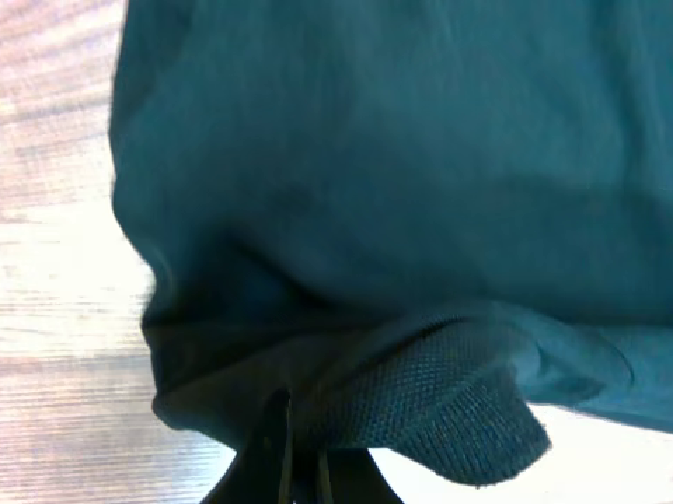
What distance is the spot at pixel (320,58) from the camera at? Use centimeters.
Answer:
I'd estimate 21.1 cm.
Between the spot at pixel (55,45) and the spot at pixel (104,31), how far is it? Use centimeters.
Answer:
It's about 2.4 cm.
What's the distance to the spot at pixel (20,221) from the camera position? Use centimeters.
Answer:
Roughly 20.9 cm from the viewpoint.
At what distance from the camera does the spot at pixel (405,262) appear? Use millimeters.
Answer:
The camera is 225 mm from the spot at pixel (405,262).
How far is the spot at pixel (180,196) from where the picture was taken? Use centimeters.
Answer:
I'd estimate 20.9 cm.
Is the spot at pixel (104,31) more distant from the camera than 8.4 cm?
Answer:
Yes
